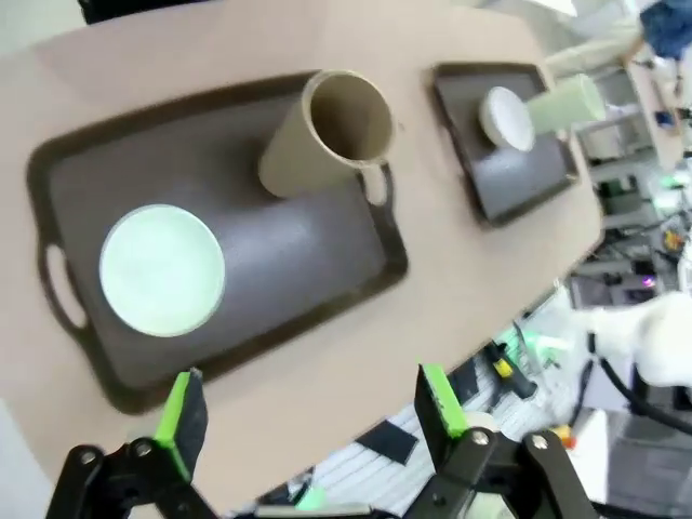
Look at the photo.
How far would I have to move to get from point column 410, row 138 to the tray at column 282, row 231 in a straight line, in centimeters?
25.3 centimeters
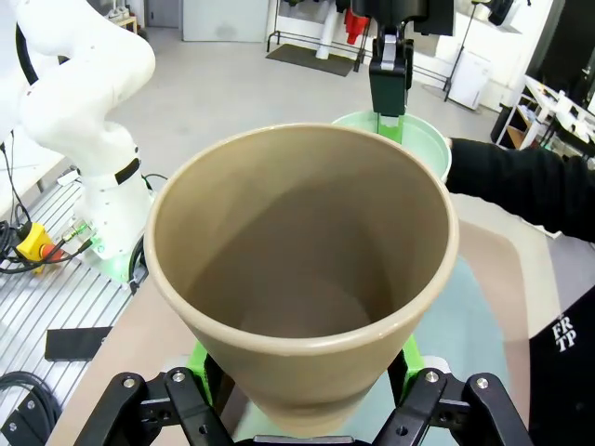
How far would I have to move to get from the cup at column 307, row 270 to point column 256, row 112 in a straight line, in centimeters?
249.1 centimeters
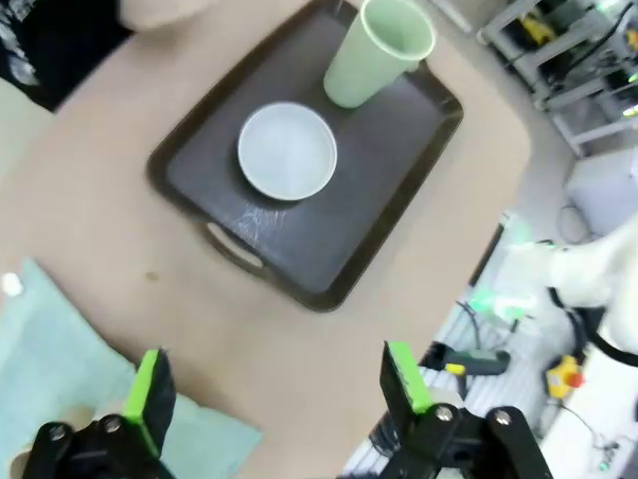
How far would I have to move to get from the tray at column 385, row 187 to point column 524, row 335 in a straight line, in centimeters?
51.2 centimeters
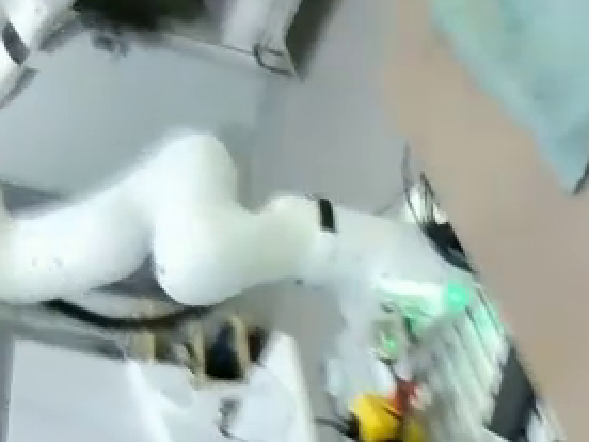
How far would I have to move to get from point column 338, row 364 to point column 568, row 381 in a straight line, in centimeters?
72.3 centimeters
